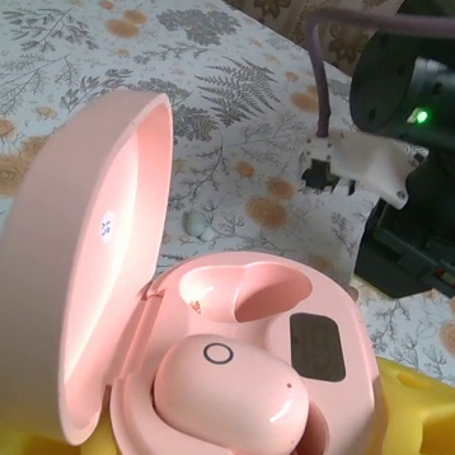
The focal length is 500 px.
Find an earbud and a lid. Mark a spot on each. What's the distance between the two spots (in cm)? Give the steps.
Earbud: pixel (226, 393), depth ≈ 6.2 cm
Lid: pixel (37, 291), depth ≈ 5.2 cm
Difference in the image plane ≈ 2.4 cm
Depth difference = 6.2 − 5.2 = 1.0 cm
Total distance = √(difference in the image plane² + depth difference²) = √(2.4² + 1.0²) = 2.6 cm
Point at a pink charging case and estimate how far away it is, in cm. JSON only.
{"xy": [83, 328], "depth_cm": 7.2}
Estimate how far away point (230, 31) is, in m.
0.683
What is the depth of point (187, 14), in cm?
67.3
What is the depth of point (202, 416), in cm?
6.1
